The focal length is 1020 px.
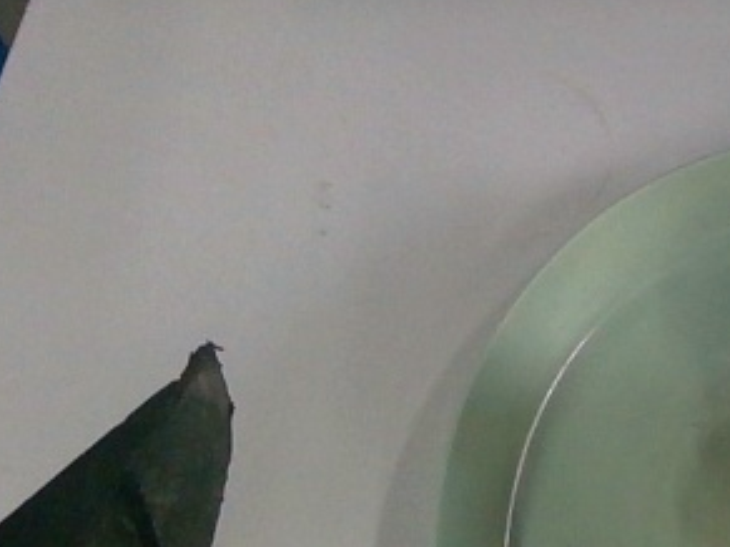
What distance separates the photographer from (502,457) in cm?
21.2

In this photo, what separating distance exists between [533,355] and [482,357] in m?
0.012

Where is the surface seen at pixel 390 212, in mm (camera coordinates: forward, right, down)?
(255, 7, -15)

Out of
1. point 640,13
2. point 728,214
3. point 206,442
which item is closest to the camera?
point 206,442

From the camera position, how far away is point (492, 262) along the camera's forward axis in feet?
0.790

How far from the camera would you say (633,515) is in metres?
0.202

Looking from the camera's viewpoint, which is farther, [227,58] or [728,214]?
[227,58]

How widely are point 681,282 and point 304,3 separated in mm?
140

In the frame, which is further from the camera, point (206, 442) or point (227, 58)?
point (227, 58)

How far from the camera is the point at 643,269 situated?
22.7 centimetres

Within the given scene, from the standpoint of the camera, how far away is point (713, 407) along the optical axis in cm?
21.0

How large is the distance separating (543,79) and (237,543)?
0.451 ft

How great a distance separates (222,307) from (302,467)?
46 mm

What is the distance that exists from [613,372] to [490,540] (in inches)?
1.73

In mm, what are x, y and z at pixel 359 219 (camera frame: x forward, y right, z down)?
(255, -1, -13)

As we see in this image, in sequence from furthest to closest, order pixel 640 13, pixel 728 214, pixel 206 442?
1. pixel 640 13
2. pixel 728 214
3. pixel 206 442

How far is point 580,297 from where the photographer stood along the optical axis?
22.5 centimetres

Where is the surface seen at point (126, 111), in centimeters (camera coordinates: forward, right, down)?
(28.8, -6.2, -4.4)

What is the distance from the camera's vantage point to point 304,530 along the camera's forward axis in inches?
8.57

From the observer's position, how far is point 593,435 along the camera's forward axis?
21.2 centimetres

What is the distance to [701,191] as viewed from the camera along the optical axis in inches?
9.03

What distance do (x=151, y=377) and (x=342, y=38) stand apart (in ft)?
0.353

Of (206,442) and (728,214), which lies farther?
(728,214)
